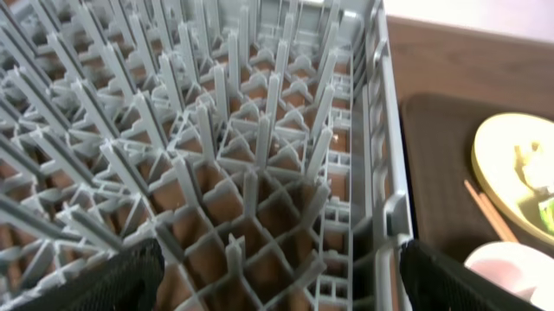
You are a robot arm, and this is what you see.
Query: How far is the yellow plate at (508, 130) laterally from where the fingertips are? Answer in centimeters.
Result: right: 29.7 cm
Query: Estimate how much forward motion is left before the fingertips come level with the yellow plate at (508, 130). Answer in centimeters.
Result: 26.8 cm
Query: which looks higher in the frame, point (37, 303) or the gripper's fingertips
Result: the gripper's fingertips
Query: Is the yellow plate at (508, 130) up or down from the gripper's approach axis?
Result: down
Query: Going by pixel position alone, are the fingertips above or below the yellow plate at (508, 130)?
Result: below
